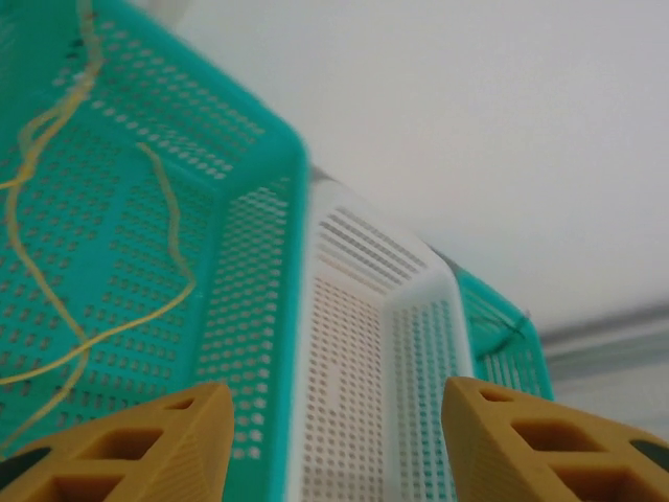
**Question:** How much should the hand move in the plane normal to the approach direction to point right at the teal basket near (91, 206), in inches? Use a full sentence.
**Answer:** To center the teal basket near (91, 206) on the tool axis, the gripper moves 7.9 inches to the left and 1.7 inches down.

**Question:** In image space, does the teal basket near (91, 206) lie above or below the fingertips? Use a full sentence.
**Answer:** The teal basket near (91, 206) appears above the fingertips in the image.

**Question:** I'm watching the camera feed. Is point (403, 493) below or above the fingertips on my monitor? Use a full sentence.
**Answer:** In the picture, point (403, 493) is below the fingertips.

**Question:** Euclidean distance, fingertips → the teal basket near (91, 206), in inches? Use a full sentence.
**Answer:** The distance from the fingertips to the teal basket near (91, 206) is 12.6 inches.

